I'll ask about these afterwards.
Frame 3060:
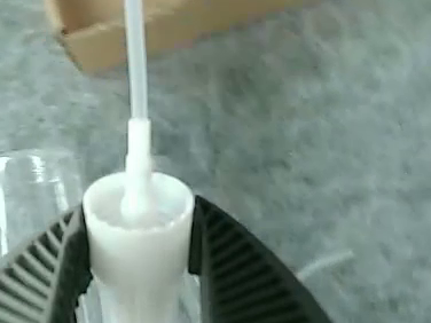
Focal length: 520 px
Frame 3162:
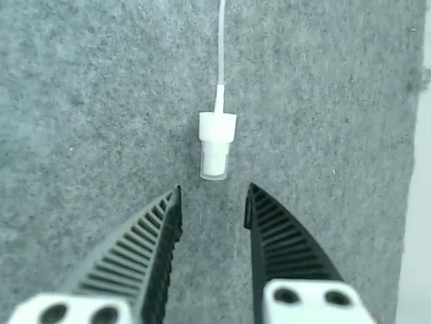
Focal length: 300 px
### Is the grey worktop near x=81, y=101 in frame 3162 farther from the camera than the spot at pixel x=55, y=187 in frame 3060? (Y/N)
N.

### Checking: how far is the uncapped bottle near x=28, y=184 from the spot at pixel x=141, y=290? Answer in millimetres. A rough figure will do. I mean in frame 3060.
146 mm.

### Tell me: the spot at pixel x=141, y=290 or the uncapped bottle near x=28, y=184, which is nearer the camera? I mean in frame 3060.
The spot at pixel x=141, y=290.

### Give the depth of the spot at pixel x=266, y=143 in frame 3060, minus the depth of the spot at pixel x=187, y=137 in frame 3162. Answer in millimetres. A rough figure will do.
55 mm.

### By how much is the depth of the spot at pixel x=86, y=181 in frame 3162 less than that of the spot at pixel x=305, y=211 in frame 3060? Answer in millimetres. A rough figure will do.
77 mm.

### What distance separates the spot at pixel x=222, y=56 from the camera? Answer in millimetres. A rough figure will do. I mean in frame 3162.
213 mm.

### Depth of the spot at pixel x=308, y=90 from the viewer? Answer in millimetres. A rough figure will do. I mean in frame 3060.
266 mm.

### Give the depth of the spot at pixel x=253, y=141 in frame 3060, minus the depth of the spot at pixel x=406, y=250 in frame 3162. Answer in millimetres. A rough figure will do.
-117 mm.

